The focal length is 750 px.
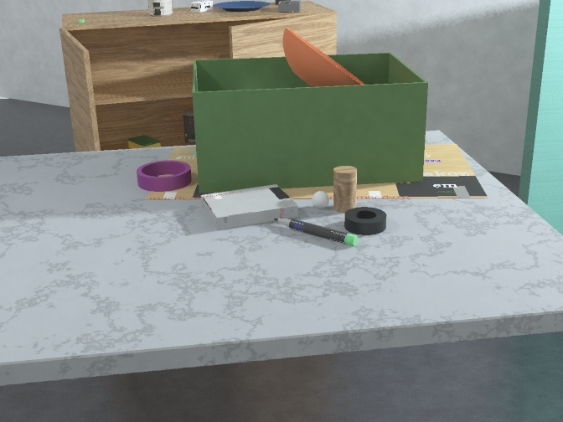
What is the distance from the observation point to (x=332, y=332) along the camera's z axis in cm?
84.3

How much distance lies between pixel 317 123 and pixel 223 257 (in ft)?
1.04

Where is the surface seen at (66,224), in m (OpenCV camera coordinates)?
(-0.326, 0.021, 1.139)

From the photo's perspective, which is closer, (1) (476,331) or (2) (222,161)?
(1) (476,331)

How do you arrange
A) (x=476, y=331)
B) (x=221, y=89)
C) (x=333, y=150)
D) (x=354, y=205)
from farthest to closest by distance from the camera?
(x=221, y=89) → (x=333, y=150) → (x=354, y=205) → (x=476, y=331)

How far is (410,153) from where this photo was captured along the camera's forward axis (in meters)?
1.26

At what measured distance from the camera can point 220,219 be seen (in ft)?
3.62

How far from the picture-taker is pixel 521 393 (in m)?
2.19

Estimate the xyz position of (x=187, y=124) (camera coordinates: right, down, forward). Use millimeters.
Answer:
(-341, -313, 2714)

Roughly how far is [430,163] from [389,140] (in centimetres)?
15.0

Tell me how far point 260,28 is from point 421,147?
1244mm

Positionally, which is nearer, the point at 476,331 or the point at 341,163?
the point at 476,331

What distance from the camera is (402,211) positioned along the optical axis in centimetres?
116.0

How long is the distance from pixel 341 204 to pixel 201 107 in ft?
0.89

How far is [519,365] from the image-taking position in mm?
2321

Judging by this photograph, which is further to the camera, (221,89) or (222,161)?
(221,89)

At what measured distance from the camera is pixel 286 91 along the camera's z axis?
119.6 cm

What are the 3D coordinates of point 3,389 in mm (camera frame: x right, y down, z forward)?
(-836, 539, 2264)

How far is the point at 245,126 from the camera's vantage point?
47.68 inches

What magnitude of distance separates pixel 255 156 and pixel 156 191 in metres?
0.18

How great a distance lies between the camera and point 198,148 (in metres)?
1.22

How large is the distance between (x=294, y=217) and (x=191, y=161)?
33.6cm

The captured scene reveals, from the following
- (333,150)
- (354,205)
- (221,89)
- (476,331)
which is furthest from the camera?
(221,89)
